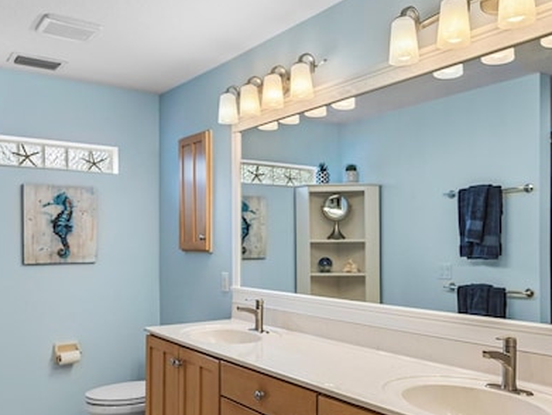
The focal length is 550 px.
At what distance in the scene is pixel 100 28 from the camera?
2.91 metres

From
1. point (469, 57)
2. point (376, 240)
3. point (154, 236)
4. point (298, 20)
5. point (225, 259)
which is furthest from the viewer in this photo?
point (154, 236)

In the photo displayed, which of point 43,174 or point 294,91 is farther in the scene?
point 43,174

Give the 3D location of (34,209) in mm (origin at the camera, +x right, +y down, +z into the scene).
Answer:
(-1563, 18, 3552)

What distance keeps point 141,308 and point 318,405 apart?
8.25 ft

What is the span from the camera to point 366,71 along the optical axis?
2395 millimetres

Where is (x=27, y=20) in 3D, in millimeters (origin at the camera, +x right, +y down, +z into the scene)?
(-1231, -919, 2800)

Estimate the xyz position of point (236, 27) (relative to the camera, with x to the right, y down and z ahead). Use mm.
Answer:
(-202, -911, 2884)

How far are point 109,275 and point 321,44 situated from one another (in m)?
2.20

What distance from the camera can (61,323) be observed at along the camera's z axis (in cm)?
360

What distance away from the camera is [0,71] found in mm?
3499

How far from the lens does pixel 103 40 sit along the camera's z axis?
3.06 metres

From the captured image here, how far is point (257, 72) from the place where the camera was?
10.1ft

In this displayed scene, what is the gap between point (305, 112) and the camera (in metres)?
2.73

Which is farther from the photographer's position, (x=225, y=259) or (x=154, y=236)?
(x=154, y=236)

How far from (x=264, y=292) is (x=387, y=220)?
0.93 m

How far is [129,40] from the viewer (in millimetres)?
3059

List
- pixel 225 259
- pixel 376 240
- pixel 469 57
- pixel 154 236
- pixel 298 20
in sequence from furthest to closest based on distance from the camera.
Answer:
1. pixel 154 236
2. pixel 225 259
3. pixel 298 20
4. pixel 376 240
5. pixel 469 57

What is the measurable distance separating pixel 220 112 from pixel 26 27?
3.50 ft

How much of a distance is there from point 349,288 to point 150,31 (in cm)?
169

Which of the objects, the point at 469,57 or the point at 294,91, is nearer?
the point at 469,57

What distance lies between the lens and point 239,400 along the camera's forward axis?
6.76ft

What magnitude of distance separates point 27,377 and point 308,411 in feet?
8.10
